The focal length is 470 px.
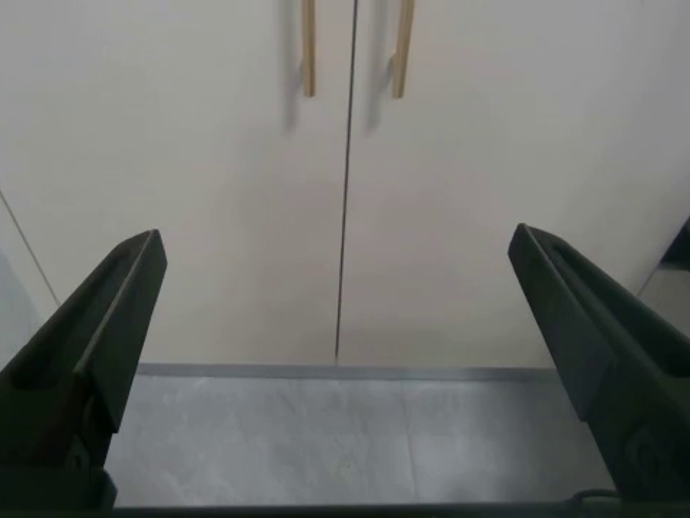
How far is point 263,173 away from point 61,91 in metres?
0.199

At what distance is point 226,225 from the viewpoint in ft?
1.713

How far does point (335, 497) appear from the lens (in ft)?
2.316

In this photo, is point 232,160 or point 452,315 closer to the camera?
point 232,160

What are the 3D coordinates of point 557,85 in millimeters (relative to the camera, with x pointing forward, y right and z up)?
(432, 187, 154)

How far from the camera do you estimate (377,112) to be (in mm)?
438

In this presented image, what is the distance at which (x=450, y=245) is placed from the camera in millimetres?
556

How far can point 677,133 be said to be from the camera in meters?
0.474

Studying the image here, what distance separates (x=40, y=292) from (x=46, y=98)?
12.03 inches

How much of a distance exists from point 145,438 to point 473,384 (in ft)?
1.840

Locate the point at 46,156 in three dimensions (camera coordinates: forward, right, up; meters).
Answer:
(0.450, -0.301, 0.104)

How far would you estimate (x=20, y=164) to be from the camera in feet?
1.500

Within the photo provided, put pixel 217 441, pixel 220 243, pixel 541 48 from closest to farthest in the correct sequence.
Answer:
pixel 541 48 → pixel 220 243 → pixel 217 441

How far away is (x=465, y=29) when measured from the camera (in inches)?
15.49

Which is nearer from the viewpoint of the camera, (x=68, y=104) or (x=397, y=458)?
(x=68, y=104)

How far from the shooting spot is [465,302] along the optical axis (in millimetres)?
630

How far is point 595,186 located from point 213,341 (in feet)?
1.690

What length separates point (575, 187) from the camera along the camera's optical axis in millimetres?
511

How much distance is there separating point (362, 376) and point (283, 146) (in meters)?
0.493

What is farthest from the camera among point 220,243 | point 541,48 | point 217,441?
point 217,441

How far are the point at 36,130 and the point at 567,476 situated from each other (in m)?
0.845

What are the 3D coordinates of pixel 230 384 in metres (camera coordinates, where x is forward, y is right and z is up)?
(0.806, -0.200, -0.219)

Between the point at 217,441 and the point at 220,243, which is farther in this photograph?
the point at 217,441
